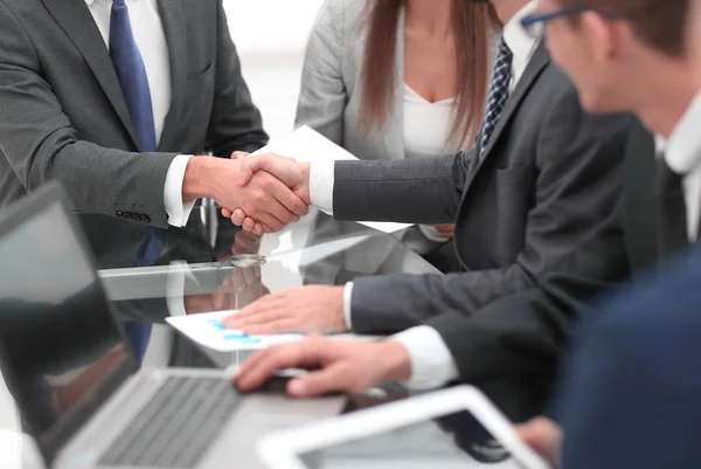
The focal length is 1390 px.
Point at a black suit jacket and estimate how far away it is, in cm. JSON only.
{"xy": [559, 291], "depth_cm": 157.0}
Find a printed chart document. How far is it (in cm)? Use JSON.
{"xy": [234, 338], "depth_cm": 163.8}
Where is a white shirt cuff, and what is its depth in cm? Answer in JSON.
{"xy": [175, 192], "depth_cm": 211.6}
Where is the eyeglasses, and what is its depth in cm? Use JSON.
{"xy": [548, 16], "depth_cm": 143.2}
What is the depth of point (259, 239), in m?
2.102
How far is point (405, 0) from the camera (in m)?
2.445
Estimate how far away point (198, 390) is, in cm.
148.6
